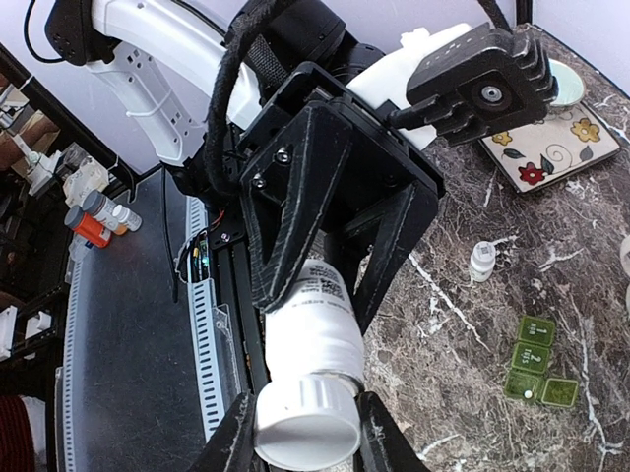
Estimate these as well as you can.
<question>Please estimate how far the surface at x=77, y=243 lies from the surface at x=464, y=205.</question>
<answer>Looks like 81.3 centimetres.</answer>
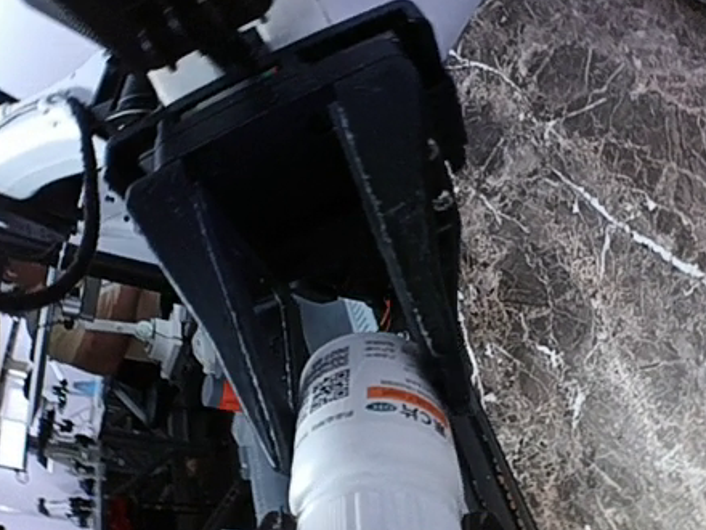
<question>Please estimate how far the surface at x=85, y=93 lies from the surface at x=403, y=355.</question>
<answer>Looks like 25.4 centimetres.</answer>
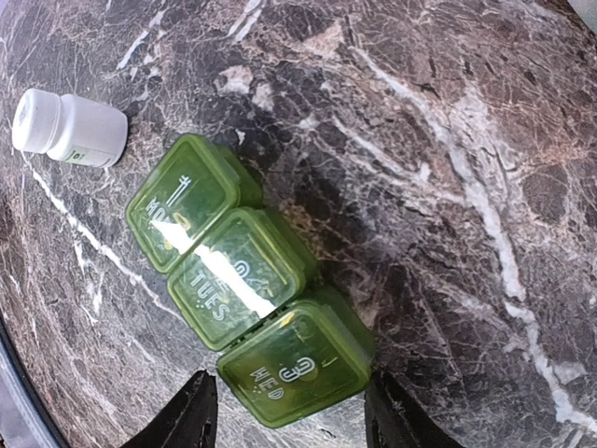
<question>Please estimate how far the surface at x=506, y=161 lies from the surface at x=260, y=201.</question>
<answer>Looks like 7.4 centimetres.</answer>
